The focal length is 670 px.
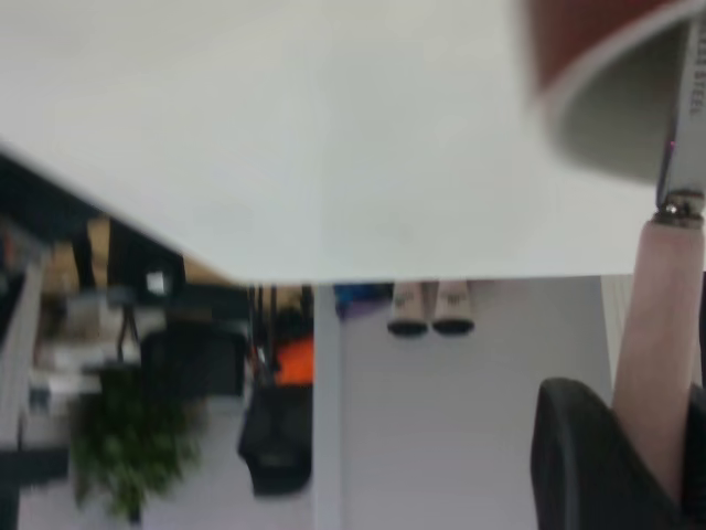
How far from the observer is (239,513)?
4.18 meters

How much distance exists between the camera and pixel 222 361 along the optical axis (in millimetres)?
2788

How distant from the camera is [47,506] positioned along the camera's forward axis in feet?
13.43

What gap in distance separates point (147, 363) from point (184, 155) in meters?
2.67

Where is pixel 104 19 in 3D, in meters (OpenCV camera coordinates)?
(-0.080, -0.079, 0.212)

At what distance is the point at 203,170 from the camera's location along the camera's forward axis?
34.2cm

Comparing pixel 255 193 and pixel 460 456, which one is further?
pixel 460 456

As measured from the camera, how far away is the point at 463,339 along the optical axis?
1.44 meters

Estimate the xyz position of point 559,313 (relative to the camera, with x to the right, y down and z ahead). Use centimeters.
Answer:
(41.2, 8.4, 140.2)

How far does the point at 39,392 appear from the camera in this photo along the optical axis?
2.14m

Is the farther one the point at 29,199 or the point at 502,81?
the point at 29,199

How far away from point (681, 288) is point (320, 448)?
1420mm

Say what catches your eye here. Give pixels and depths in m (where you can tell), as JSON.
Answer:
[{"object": "pink spoon", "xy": [660, 342], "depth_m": 0.109}, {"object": "red cup", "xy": [617, 122]}]

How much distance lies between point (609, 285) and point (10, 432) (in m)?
1.50

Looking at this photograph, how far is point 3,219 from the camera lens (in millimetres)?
982

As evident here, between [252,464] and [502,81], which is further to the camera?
[252,464]

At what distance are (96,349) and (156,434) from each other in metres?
0.81

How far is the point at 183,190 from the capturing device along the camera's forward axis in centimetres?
37.3
